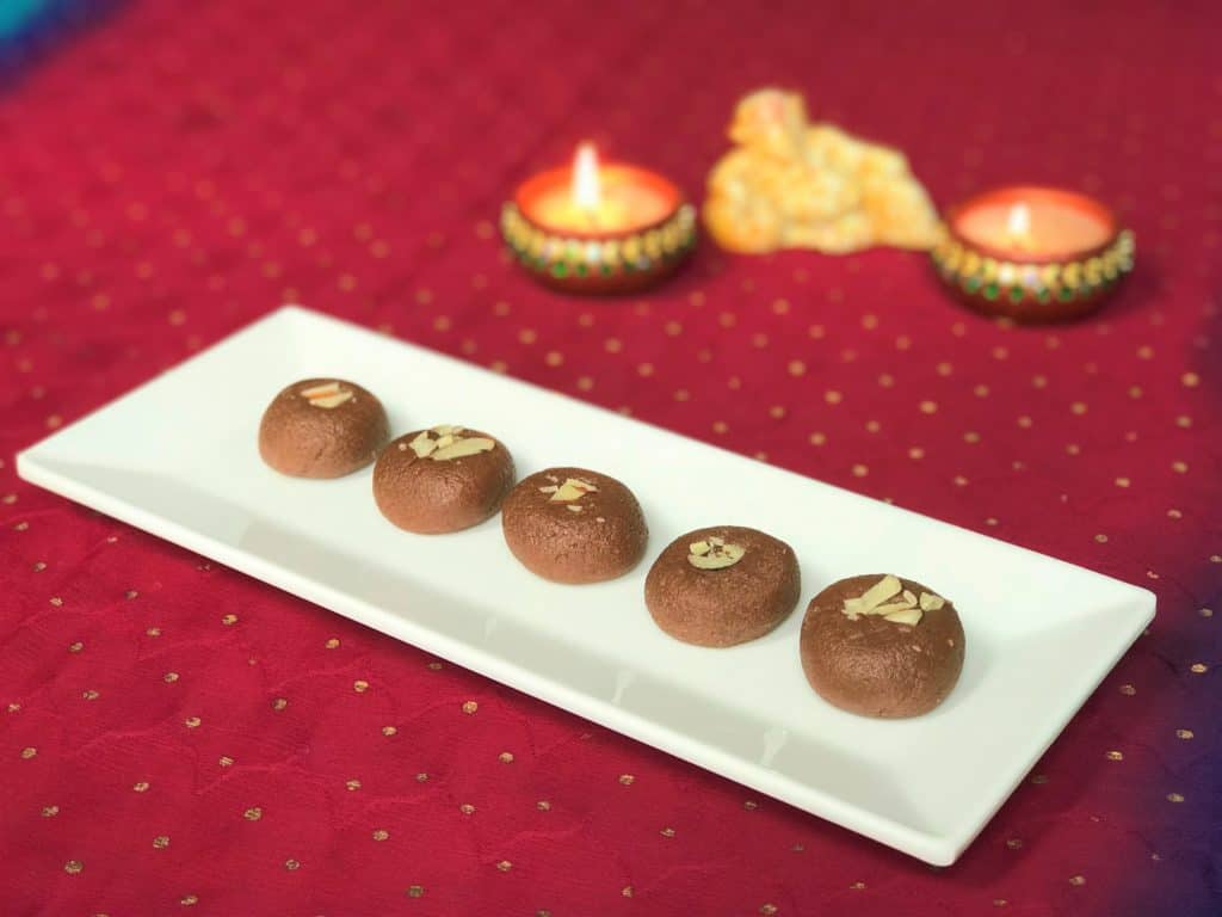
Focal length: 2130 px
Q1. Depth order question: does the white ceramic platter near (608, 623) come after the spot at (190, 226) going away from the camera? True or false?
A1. false

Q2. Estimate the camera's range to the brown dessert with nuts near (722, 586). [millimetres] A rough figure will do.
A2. ~608 millimeters

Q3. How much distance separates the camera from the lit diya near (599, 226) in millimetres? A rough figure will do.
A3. ~822 millimeters

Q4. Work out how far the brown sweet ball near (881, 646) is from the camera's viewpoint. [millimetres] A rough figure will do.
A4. ~583 millimeters

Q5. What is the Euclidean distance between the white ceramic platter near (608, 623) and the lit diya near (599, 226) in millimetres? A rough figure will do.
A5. ~241 millimeters

